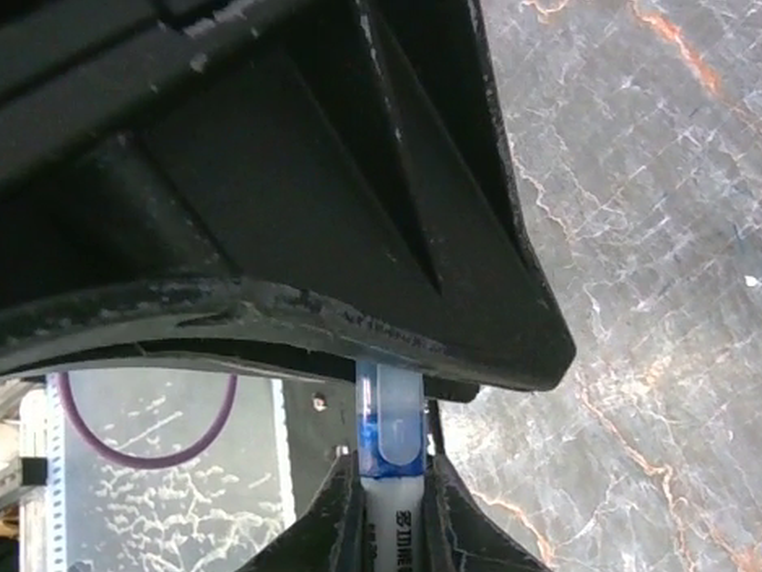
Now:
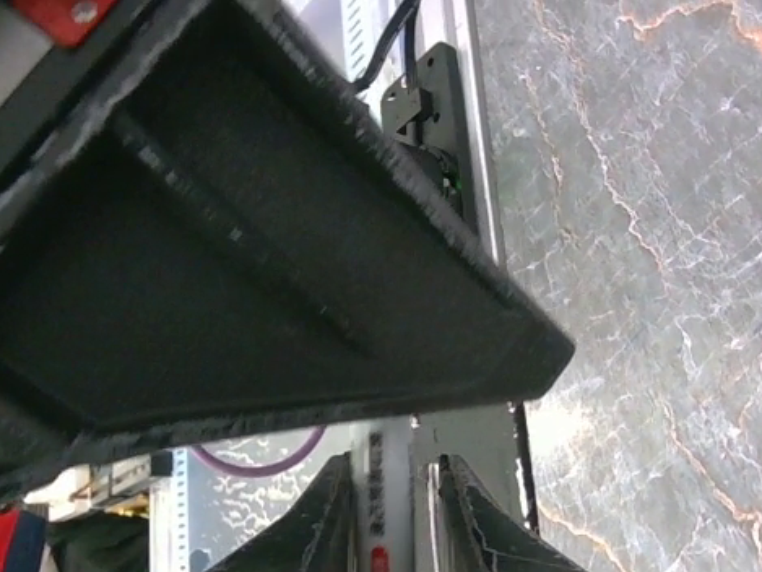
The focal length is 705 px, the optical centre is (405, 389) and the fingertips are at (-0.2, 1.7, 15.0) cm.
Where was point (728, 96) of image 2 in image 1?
[629, 75]
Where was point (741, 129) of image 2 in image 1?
[642, 105]
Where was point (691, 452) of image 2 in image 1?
[602, 413]
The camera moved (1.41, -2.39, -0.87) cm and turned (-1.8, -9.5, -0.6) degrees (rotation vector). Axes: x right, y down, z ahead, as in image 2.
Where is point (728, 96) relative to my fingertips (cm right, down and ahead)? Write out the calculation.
Match in image 1: (629, 75)
Lens distortion: small
With the camera's turn undone = (629, 75) rotated by (1.8, 9.5, 0.6) degrees = (775, 27)
Shift in y = 27 - 96 = -69 px
Pixels from centre = 27 - 389 = -362 px
Depth = (focal length × move down - pixels from centre × move ahead) / shift = (705 × (-2.39) - (-362) × (-0.87)) / (-69) = (-1684.95 - 314.94) / (-69) = -1999.89 / (-69) = 29.0 cm
Right of the camera ≈ 13.4 cm
Down from the camera ≈ -12.2 cm
From the fingertips = (right, down, depth) - fingertips = (13.4, -12.2, 29.0) - (-0.2, 1.7, 15.0) = (13.6, -13.9, 14.0) cm
Would closing now pinch that exact spot? no
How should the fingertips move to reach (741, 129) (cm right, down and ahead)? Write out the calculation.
Match in image 1: (642, 105)
Lens distortion: small
With the camera's turn undone = (642, 105) rotated by (1.8, 9.5, 0.6) degrees = (789, 60)
Shift in y = 60 - 129 = -69 px
Pixels from centre = 60 - 389 = -329 px
Depth = (focal length × move down - pixels from centre × move ahead) / shift = (705 × (-2.39) - (-329) × (-0.87)) / (-69) = (-1684.95 - 286.23) / (-69) = -1971.18 / (-69) = 28.6 cm
Right of the camera ≈ 13.8 cm
Down from the camera ≈ -10.7 cm
From the fingertips = (right, down, depth) - fingertips = (13.8, -10.7, 28.6) - (-0.2, 1.7, 15.0) = (14.0, -12.4, 13.6) cm
Would closing now pinch that exact spot? no
